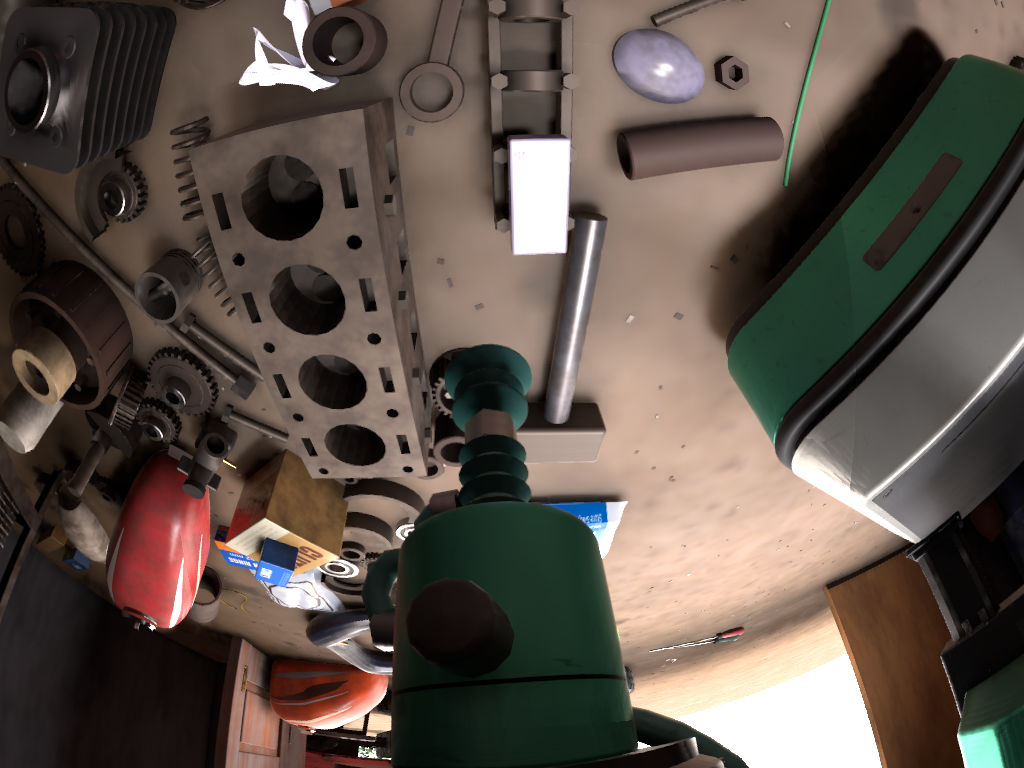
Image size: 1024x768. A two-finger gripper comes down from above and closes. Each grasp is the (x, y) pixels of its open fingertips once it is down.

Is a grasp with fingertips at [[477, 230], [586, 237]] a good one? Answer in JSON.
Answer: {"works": true}

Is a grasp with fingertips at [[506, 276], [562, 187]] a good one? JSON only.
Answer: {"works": false, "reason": "finger_hits_object"}

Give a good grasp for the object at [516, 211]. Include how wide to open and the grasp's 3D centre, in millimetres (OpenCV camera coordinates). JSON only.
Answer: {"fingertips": [[492, 188], [575, 187]], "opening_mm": 62, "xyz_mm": [16, -145, 300]}

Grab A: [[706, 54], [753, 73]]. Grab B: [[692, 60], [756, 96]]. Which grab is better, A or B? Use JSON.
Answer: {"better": "A", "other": "blocked"}

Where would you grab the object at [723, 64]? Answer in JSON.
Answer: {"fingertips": [[727, 100], [729, 43]]}

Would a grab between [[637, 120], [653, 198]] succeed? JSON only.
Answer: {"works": false, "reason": "off_balance"}

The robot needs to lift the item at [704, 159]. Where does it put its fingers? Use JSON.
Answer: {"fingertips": [[692, 107], [699, 172]]}

